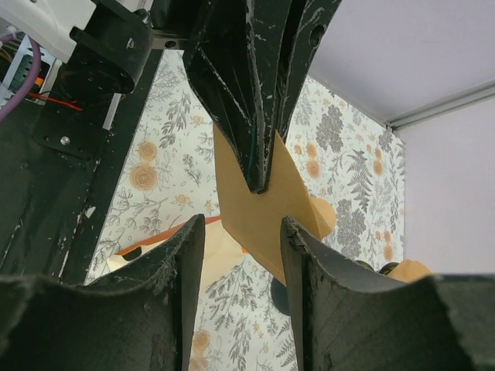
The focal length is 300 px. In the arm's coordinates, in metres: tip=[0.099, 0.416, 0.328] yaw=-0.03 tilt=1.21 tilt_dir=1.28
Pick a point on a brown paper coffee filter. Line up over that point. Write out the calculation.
Brown paper coffee filter: pixel (251, 216)
Spot straight below the gripper: (109, 247)
Error right in the image ≈ 0.026 m
Error up in the image ≈ 0.008 m
Image right, in the arm's axes = (cos(yaw), sin(yaw)) = (cos(-0.03), sin(-0.03)) = (1.000, -0.030)
Image up, in the arm's axes = (-sin(yaw), cos(yaw)) = (0.030, 1.000)
Move = error right · image right + error up · image up = 0.026 · (1.000, -0.030) + 0.008 · (0.030, 1.000) = (0.026, 0.007) m
Target = tip + move = (0.099, 0.416) + (0.026, 0.007) = (0.125, 0.423) m
Distance to move = √(0.026² + 0.007²) = 0.027 m
Lined up to begin with (within 0.02 m)? 0.027 ≥ 0.02, so no
